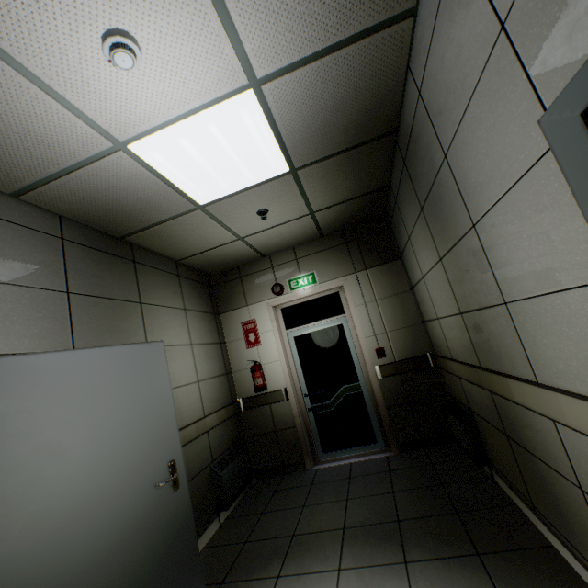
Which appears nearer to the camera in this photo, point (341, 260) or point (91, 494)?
point (91, 494)

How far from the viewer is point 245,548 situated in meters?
2.80

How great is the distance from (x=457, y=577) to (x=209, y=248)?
12.8 feet

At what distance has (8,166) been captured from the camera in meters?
1.94

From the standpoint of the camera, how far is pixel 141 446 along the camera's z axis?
7.23ft

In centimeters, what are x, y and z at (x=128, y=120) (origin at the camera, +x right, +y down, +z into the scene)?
(-104, -108, 184)

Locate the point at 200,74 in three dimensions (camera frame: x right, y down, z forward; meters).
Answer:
(-0.53, -1.25, 1.68)

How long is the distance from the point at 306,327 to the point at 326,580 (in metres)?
3.00

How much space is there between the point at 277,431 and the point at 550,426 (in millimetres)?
3591

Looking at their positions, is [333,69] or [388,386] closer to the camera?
[333,69]

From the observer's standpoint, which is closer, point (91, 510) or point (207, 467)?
point (91, 510)

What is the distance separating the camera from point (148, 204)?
8.89 feet

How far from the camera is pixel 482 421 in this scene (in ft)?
9.01

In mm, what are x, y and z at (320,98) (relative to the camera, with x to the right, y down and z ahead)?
(183, -1362, 2051)

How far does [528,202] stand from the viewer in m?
1.22

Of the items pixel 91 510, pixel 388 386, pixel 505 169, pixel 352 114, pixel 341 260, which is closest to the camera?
pixel 505 169

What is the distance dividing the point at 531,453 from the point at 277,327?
333 cm

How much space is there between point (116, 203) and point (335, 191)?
2.22 meters

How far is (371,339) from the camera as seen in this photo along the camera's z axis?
14.2 feet

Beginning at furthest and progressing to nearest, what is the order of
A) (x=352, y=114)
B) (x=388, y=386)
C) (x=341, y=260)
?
1. (x=341, y=260)
2. (x=388, y=386)
3. (x=352, y=114)

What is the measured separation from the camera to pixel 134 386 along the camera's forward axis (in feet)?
7.54

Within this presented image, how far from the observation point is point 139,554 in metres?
1.97

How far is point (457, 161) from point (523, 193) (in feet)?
1.97
